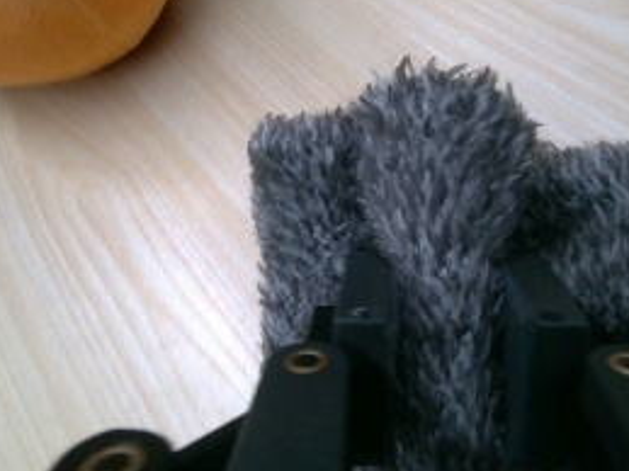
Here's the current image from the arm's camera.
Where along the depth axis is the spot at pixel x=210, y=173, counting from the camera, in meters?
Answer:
It's 0.178 meters away.
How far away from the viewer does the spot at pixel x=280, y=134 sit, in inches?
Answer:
That's 3.3 inches.
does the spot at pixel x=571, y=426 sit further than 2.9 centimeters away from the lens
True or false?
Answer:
True
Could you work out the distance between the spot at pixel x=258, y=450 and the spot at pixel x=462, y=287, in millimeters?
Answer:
It's about 38 millimeters.
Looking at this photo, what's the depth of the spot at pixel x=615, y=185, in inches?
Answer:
That's 3.1 inches.
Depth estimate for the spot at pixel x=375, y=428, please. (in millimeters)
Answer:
71 millimeters, roughly.
